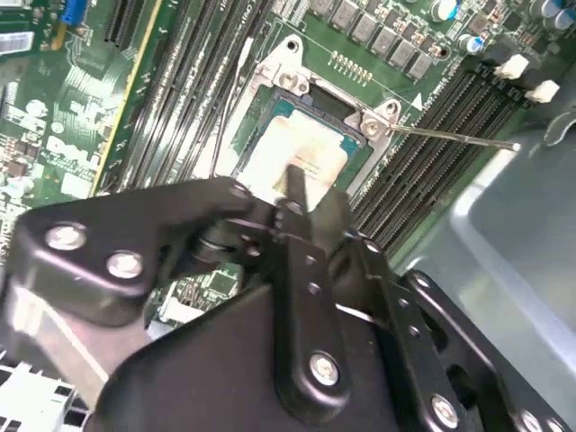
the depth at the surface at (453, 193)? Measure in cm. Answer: Somewhere near 20.2cm.
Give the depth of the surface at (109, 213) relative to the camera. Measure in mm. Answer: 75mm from the camera.
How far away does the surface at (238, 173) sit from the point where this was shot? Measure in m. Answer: 0.185m.
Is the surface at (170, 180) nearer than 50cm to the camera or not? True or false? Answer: True.
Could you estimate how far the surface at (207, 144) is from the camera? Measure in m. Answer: 0.181m, roughly.
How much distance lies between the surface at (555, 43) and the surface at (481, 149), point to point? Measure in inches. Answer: I get 2.2in.
